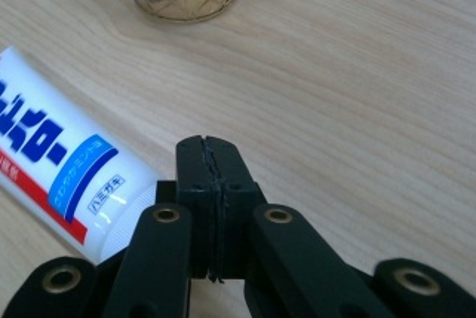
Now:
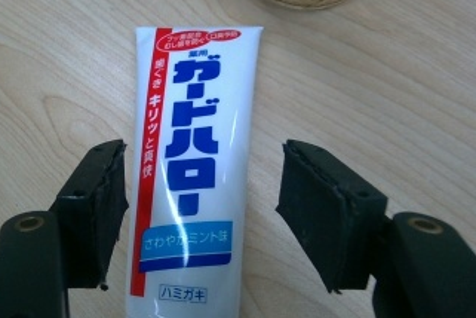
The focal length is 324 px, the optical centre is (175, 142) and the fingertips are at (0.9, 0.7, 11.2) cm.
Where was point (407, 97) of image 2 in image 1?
[273, 82]
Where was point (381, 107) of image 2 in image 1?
[252, 92]
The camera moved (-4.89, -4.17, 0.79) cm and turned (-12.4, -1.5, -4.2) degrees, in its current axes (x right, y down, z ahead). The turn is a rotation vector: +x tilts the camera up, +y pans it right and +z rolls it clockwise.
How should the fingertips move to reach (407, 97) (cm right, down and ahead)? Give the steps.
Match in image 1: (273, 82)
Lens distortion: small
With the camera's turn undone = (273, 82) rotated by (12.4, 1.5, 4.2) degrees = (296, 13)
Shift in x = 296 - 407 = -111 px
Pixels from centre = 296 - 175 = 121 px
Depth = (focal length * move right - pixels from centre * move ahead) / shift = (324 * (-4.89) - 121 * 0.79) / (-111) = (-1584.36 - 95.59) / (-111) = -1679.95 / (-111) = 15.1 cm
Right of the camera = (x - centre x) * depth / focal length = (407 - 175) * 15.1 / 324 = 10.8 cm
Down from the camera = (y - centre y) * depth / focal length = (97 - 142) * 15.1 / 324 = -2.1 cm
Offset = (right, down, depth) - fingertips = (10.8, -2.1, 15.1) - (0.9, 0.7, 11.2) = (9.9, -2.8, 3.9) cm
Would closing now pinch that exact spot? no
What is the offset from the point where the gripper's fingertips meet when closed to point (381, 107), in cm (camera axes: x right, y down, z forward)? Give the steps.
Match in image 1: (252, 92)
Lens distortion: small
With the camera's turn undone = (252, 92) rotated by (12.4, 1.5, 4.2) degrees = (272, 23)
Shift in x = 272 - 381 = -109 px
Pixels from centre = 272 - 175 = 97 px
Depth = (focal length * move right - pixels from centre * move ahead) / shift = (324 * (-4.89) - 97 * 0.79) / (-109) = (-1584.36 - 76.63) / (-109) = -1660.99 / (-109) = 15.2 cm
Right of the camera = (x - centre x) * depth / focal length = (381 - 175) * 15.2 / 324 = 9.7 cm
Down from the camera = (y - centre y) * depth / focal length = (107 - 142) * 15.2 / 324 = -1.6 cm
Offset = (right, down, depth) - fingertips = (9.7, -1.6, 15.2) - (0.9, 0.7, 11.2) = (8.8, -2.3, 4.0) cm
Would closing now pinch that exact spot? no
